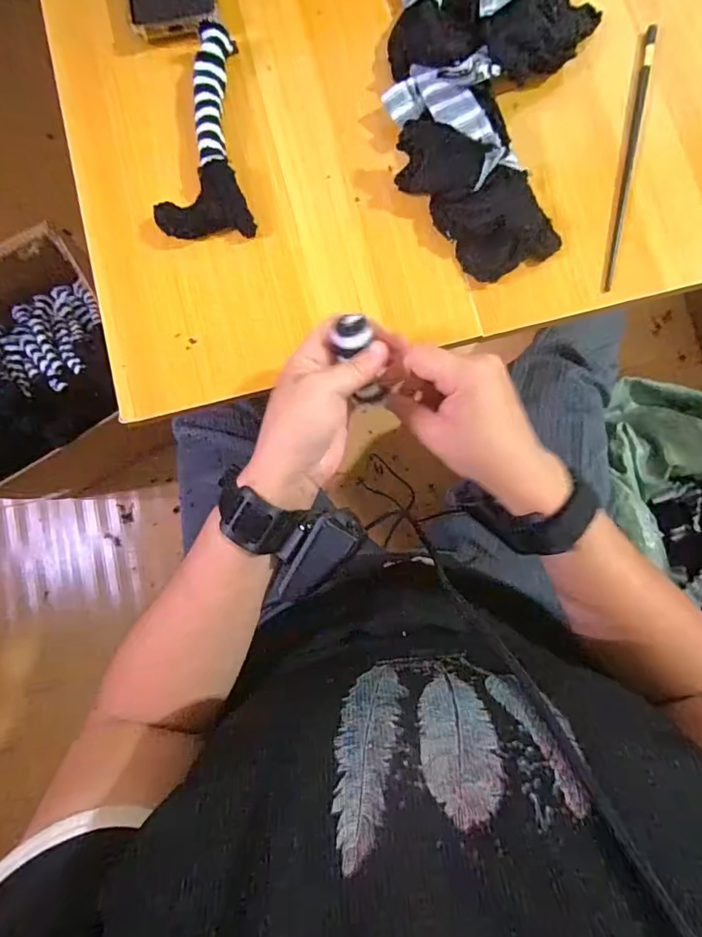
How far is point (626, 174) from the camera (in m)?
0.401
